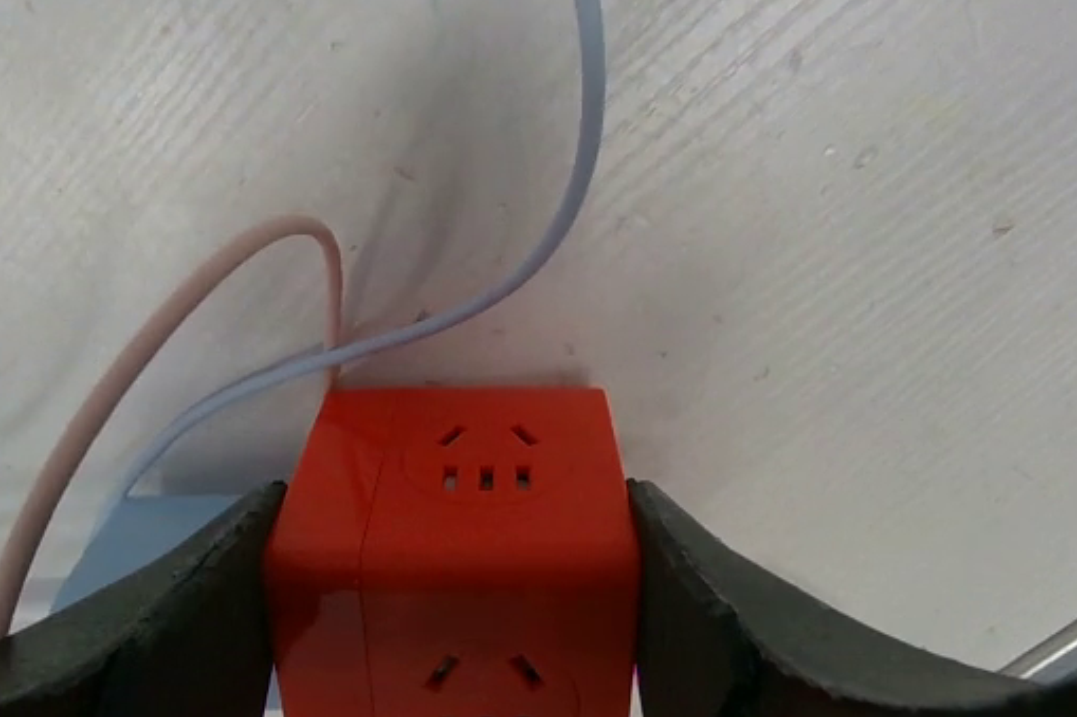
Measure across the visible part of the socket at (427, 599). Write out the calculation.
Physical size ≈ 5.5 cm
Edge pixels: (269, 599), (635, 599)
Apparent size = 635 - 269 = 366 px
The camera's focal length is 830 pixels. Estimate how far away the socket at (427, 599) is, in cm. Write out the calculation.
Distance from the camera = focal length × physical size / apparent size = 830 × 5.5 / 366 = 12.5 cm
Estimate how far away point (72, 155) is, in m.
0.154
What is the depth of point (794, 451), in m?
0.193
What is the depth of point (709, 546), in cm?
10.8
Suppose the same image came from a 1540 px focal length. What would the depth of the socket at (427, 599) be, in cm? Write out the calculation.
Distance from the camera = focal length × physical size / apparent size = 1540 × 5.5 / 366 = 23.1 cm
